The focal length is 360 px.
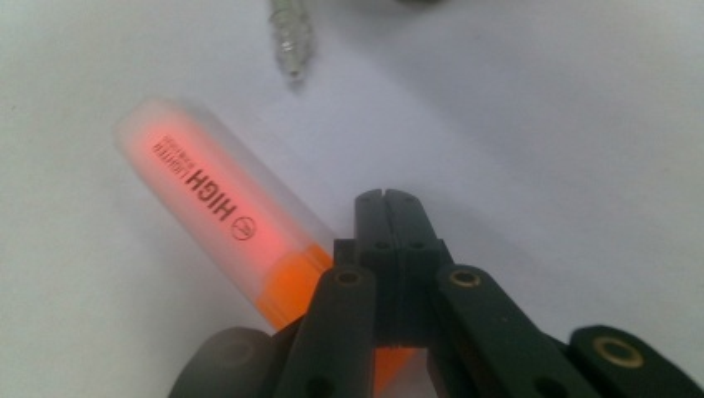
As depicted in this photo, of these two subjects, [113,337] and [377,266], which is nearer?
[377,266]

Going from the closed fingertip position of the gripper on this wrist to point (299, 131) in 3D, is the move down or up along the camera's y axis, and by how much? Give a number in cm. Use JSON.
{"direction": "up", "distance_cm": 3.0}

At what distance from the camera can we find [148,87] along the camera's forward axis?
0.469ft

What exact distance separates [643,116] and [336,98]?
0.103 meters

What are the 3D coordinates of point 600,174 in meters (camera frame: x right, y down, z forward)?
(0.078, -0.007, 0.113)

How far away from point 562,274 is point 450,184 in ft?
0.136

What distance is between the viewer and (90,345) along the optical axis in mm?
112

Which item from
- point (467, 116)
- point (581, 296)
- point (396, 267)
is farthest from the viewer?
point (467, 116)

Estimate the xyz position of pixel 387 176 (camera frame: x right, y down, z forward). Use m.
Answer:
(0.012, -0.007, 0.120)

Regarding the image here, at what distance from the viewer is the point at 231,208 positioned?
0.109 metres

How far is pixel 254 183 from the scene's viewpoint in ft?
0.401

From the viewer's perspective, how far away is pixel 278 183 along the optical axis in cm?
12.3

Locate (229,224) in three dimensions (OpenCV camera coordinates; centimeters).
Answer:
(-3.7, 0.8, 11.0)

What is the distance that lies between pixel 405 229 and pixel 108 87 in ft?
0.455

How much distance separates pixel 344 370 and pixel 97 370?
4.05 inches

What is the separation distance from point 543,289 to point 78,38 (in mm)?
205

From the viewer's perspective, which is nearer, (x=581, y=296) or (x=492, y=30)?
(x=581, y=296)

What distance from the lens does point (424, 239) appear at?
7.6 centimetres

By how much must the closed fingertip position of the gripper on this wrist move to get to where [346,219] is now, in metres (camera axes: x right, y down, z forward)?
(-0.011, 0.000, 0.004)

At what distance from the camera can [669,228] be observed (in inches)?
4.15

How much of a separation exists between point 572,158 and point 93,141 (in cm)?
17.1

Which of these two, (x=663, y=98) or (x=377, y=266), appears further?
(x=663, y=98)

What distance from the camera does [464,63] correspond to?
131 millimetres

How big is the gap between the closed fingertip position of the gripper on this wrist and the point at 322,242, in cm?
2.0

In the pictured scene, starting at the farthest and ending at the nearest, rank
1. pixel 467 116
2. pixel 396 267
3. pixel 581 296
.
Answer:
pixel 467 116
pixel 581 296
pixel 396 267

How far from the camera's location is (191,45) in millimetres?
148

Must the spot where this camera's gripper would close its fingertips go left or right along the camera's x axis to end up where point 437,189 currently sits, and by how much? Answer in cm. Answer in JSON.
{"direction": "right", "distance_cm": 1.9}
